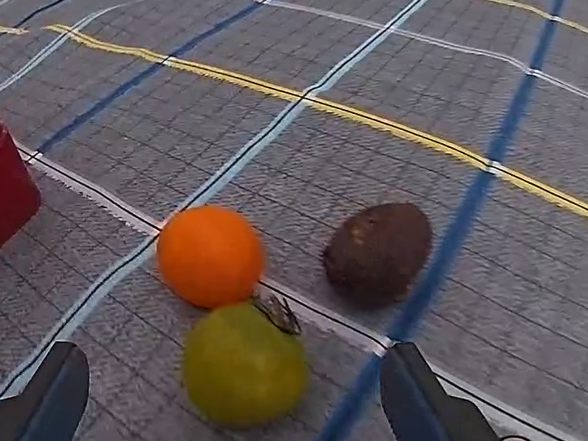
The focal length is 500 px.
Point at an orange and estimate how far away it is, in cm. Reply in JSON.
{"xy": [207, 247], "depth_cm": 16.2}
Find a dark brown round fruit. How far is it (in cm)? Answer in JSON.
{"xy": [375, 255], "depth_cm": 15.7}
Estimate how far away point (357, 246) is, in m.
0.16
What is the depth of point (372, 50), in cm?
29.3
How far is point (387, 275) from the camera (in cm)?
15.5
